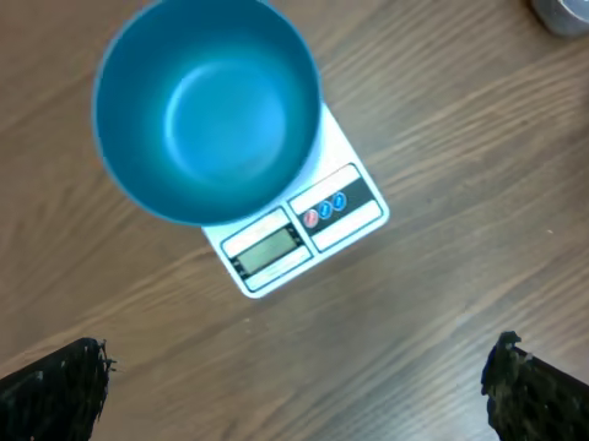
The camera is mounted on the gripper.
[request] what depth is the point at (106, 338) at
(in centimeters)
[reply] 40.4 centimeters
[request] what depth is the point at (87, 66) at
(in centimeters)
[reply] 40.2 centimeters
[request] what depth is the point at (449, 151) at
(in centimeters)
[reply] 35.8 centimeters
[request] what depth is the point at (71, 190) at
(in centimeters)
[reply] 40.6 centimeters
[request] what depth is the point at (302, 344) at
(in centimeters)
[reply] 37.9 centimeters
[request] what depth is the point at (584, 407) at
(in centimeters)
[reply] 6.4 centimeters
